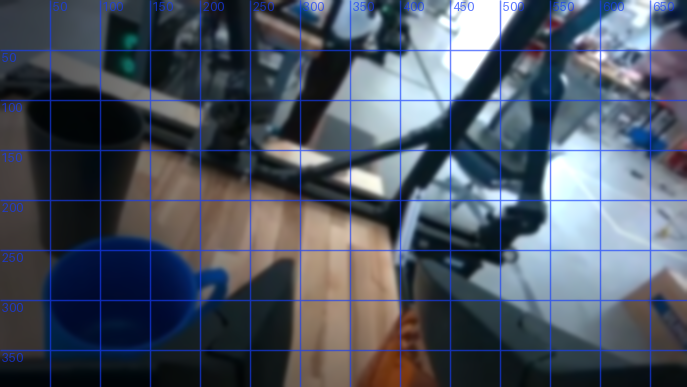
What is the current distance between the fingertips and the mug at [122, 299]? 9.8 inches
